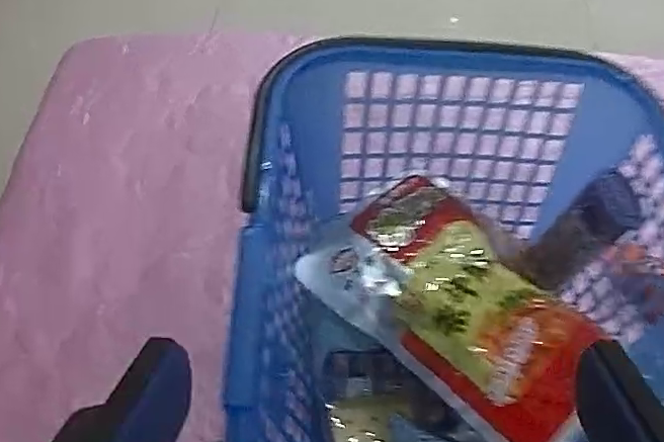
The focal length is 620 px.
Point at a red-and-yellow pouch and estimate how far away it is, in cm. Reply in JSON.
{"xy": [462, 311], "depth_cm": 24.2}
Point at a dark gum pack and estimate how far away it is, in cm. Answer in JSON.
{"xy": [583, 225], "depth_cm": 26.7}
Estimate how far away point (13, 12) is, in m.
1.125
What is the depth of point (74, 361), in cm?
28.1
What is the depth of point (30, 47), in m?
1.060
